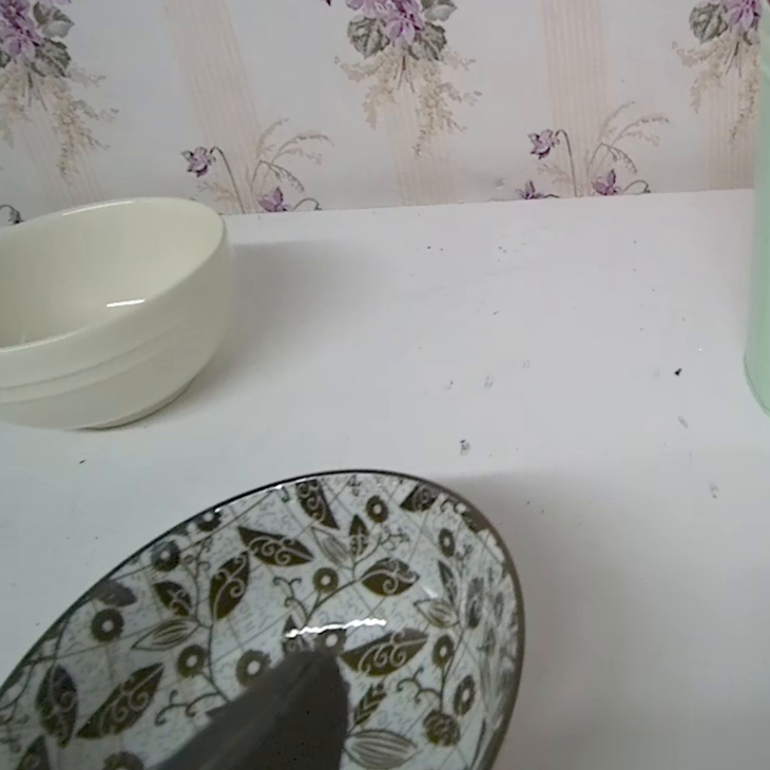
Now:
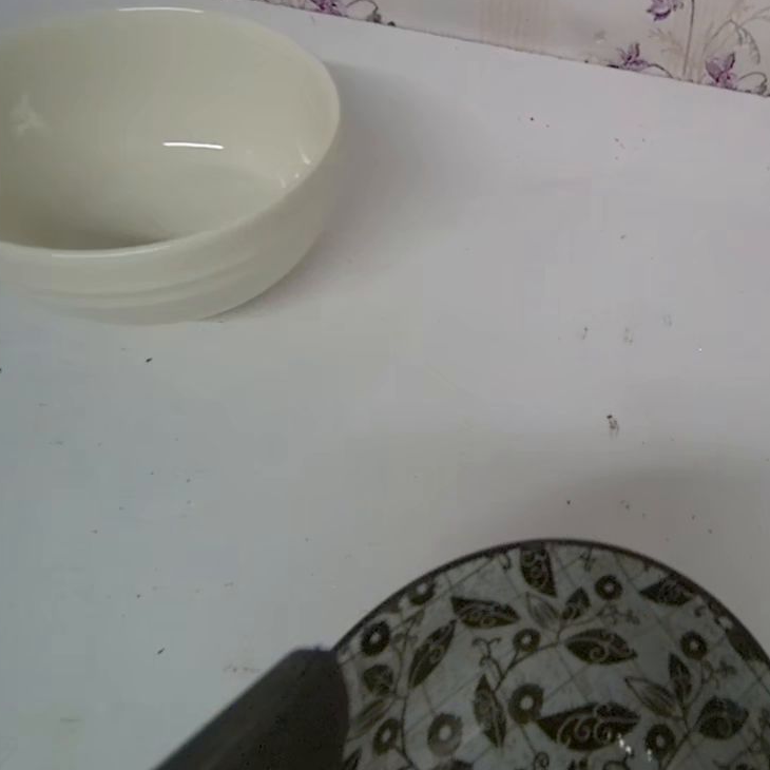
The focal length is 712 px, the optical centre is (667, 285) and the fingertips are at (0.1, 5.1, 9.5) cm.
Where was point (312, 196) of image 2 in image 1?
[194, 296]
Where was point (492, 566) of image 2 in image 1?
[272, 498]
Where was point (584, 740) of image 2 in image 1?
[382, 666]
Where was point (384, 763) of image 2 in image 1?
[190, 686]
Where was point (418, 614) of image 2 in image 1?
[206, 539]
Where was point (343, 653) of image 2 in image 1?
[132, 565]
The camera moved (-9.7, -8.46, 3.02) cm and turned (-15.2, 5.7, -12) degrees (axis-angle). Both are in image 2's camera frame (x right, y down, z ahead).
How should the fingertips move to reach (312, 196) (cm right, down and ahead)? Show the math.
Same point in image 1: (194, 296)
Lens distortion: small
Without the rotation = (194, 296) rotated by (15.2, -5.7, 12) degrees = (85, -25)
Shift in x = 85 − 312 = -227 px
Pixels from centre = 85 − 667 = -582 px
Depth = (focal length × move right − pixels from centre × move ahead) / shift = (712 × (-9.7) − (-582) × 3.02) / (-227) = (-6906.4 − (-1757.64)) / (-227) = -5148.76 / (-227) = 22.7 cm
Right of the camera ≈ -11.4 cm
Down from the camera ≈ -2.6 cm
Offset = (right, down, depth) − fingertips = (-11.4, -2.6, 22.7) − (0.1, 5.1, 9.5) = (-11.5, -7.7, 13.2) cm
Between the fingers? no
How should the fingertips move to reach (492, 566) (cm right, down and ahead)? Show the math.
Same point in image 1: (272, 498)
Lens distortion: small
Without the rotation = (272, 498) rotated by (15.2, -5.7, 12) degrees = (169, 215)
Shift in y = 215 − 566 = -351 px
Pixels from centre = 215 − 285 = -70 px
Depth = (focal length × move down − pixels from centre × move ahead) / shift = (712 × (-8.46) − (-70) × 3.02) / (-351) = (-6023.52 − (-211.4)) / (-351) = -5812.12 / (-351) = 16.6 cm
Right of the camera ≈ -4.1 cm
Down from the camera ≈ 6.1 cm
Offset = (right, down, depth) − fingertips = (-4.1, 6.1, 16.6) − (0.1, 5.1, 9.5) = (-4.2, 1.0, 7.1) cm
Between the fingers? no
